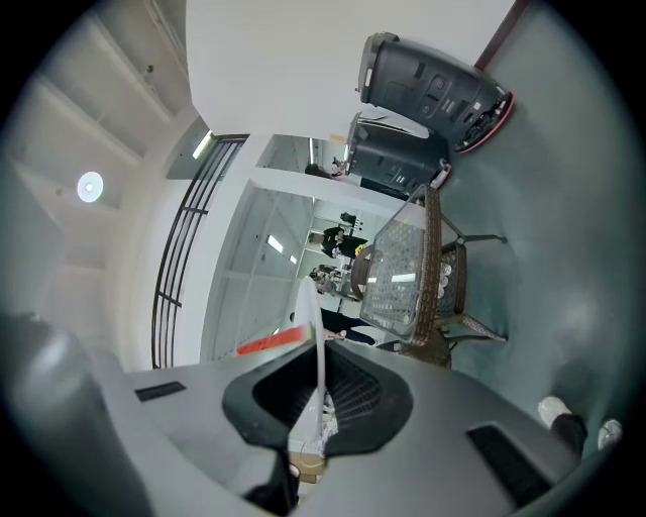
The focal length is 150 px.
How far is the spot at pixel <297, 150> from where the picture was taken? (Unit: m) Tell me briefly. 3.53 m from the camera.
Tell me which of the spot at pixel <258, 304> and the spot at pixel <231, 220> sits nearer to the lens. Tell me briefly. The spot at pixel <231, 220> is in front.
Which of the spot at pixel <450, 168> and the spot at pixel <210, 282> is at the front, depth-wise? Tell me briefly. The nearer one is the spot at pixel <450, 168>.
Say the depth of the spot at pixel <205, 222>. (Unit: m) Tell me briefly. Maybe 1.74 m.
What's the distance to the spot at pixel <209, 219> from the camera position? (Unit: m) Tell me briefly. 1.75 m, roughly.
